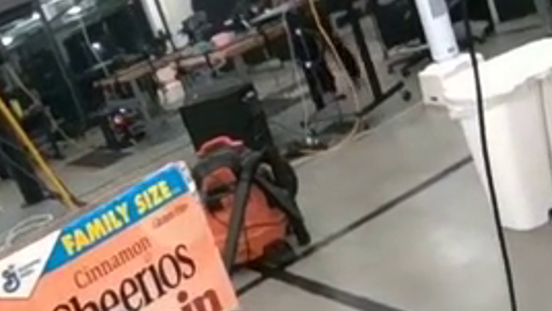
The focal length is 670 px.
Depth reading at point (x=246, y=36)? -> ~497cm.
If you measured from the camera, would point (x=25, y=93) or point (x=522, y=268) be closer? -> Point (x=522, y=268).
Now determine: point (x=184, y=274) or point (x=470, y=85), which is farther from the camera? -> Point (x=470, y=85).
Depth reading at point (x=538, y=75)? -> ~265cm.
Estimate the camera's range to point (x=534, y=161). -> ~276cm.
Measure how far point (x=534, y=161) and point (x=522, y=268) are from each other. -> ~42cm.
